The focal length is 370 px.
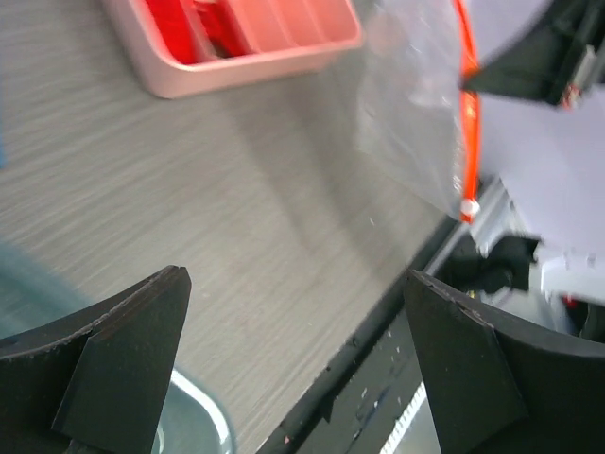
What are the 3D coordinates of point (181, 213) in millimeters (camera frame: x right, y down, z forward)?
(-136, -18, 416)

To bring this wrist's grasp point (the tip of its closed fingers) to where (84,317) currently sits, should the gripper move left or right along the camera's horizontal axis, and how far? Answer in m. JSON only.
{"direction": "left", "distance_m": 0.051}

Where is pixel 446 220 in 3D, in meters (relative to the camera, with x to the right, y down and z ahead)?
(0.268, -0.015, 0.692)

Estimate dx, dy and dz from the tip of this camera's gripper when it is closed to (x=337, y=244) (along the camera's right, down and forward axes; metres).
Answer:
(0.053, 0.004, 0.384)

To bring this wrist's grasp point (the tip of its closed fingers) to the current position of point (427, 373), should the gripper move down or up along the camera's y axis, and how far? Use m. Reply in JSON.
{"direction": "down", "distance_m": 0.028}

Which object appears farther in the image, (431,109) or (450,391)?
(431,109)

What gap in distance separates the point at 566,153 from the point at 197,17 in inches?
27.72

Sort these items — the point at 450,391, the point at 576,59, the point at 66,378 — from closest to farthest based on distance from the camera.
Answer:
the point at 66,378, the point at 450,391, the point at 576,59

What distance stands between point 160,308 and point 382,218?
51.0cm

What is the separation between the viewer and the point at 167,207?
0.408m

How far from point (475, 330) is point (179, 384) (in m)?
0.284

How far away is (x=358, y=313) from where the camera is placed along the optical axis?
53.1 centimetres

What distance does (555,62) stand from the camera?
327 mm

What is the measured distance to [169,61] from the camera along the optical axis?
0.352 metres

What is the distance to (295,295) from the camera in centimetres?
47.8

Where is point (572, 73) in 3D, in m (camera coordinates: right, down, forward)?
(0.233, -0.135, 0.318)

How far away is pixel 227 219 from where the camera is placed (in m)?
0.445

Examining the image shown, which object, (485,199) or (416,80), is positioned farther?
(485,199)

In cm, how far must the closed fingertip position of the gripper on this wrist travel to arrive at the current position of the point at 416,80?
28.9

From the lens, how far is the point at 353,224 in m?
0.558

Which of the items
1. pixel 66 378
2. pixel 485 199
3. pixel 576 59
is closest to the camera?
pixel 66 378

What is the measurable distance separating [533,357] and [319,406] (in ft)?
1.534

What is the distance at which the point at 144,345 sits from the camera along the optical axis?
0.342 feet

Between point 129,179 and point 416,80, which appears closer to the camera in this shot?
point 416,80

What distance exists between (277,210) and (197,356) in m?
0.201

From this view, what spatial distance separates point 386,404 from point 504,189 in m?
0.567

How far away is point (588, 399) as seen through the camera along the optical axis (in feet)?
0.180
